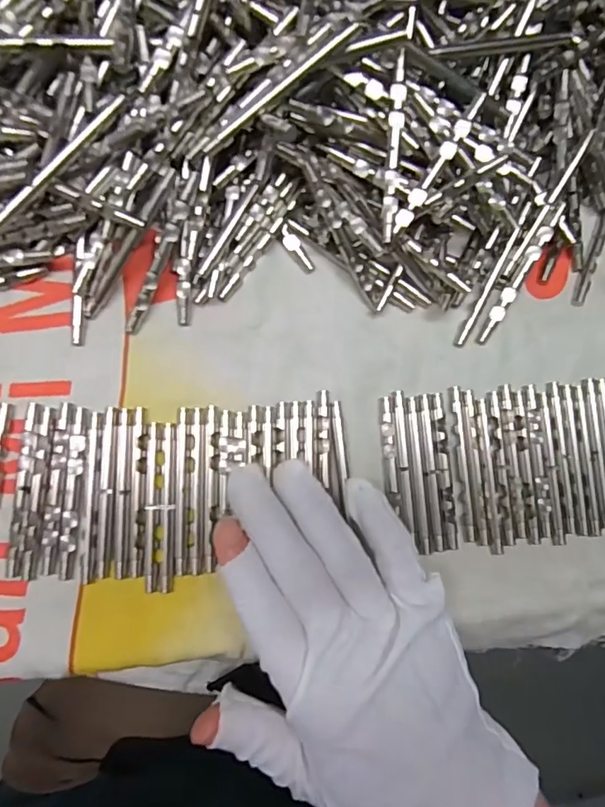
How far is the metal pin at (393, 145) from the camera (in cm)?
19.9
